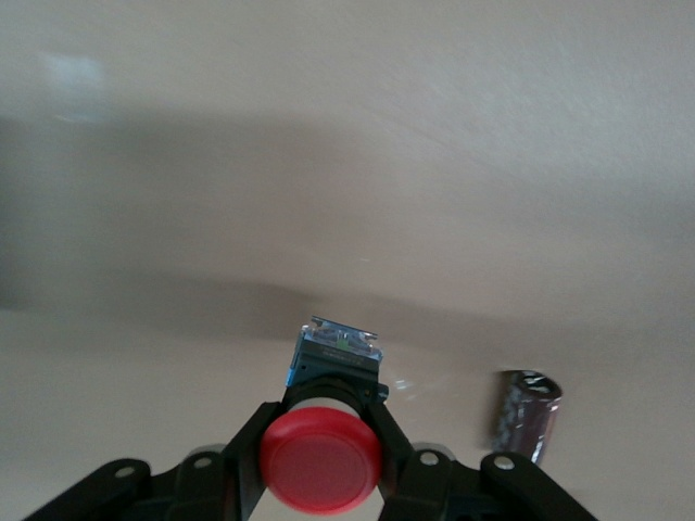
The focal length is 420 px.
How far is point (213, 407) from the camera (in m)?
0.271
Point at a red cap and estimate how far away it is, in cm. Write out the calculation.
Pixel: (319, 450)
Edges: (261, 460), (380, 460)
Span in pixels = 380 - 261 = 119 px
Actual span: about 3.6 cm
Depth = focal length * actual span / span in pixels = 420 * 3.6 / 119 = 12.7 cm
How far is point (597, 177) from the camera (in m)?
0.228
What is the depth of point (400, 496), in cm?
9.2
